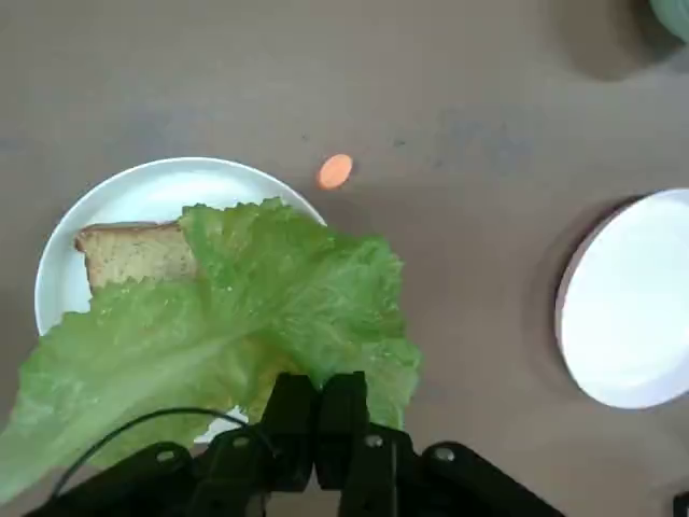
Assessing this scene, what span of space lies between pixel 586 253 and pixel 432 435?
0.610 ft

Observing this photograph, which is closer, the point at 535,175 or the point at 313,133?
the point at 313,133

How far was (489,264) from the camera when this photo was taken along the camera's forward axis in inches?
12.34

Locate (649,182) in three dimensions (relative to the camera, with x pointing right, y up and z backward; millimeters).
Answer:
(239, 64, -327)

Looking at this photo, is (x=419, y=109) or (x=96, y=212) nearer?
(x=96, y=212)

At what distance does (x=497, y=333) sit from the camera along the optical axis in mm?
329

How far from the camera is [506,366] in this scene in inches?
13.31

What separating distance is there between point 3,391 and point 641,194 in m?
0.476

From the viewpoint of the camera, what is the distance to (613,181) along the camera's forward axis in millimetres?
319

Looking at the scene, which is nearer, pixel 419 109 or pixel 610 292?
pixel 419 109

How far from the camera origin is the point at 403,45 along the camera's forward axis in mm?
266

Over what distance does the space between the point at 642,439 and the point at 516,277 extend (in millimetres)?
226

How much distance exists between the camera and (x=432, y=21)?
266 millimetres

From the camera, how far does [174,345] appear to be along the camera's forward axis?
0.146 metres

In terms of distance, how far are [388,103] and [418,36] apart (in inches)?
1.83

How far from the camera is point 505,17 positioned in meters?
0.275

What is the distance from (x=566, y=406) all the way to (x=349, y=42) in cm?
34.1

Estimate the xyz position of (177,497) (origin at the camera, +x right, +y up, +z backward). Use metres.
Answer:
(-0.039, -0.054, -0.095)

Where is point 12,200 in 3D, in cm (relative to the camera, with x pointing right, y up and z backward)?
(-19.5, 3.6, -24.0)

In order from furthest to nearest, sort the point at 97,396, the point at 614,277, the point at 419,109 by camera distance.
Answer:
1. the point at 614,277
2. the point at 419,109
3. the point at 97,396

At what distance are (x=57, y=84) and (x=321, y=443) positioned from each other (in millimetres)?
247

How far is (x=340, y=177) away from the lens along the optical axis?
0.273m

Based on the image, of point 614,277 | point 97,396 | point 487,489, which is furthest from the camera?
point 614,277
